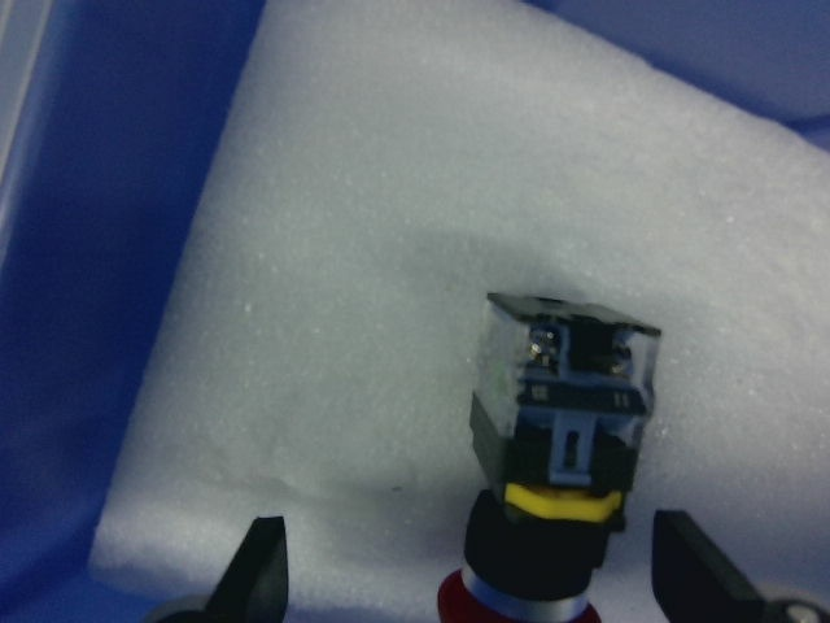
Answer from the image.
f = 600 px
to reach the red button @ column 564, row 391 do the jaws go right? Reply YES or NO.
YES.
